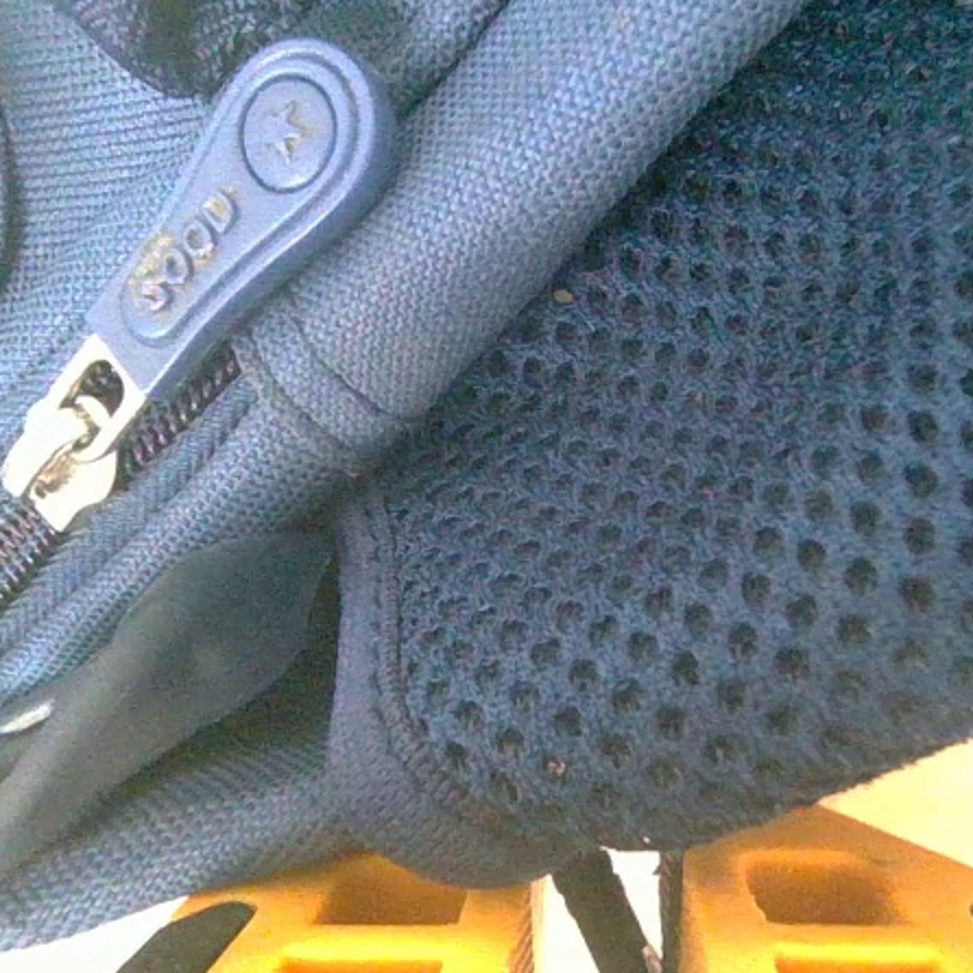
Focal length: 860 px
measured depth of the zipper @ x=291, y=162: 62 millimeters
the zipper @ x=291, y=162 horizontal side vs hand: left
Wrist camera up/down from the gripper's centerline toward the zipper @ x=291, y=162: up
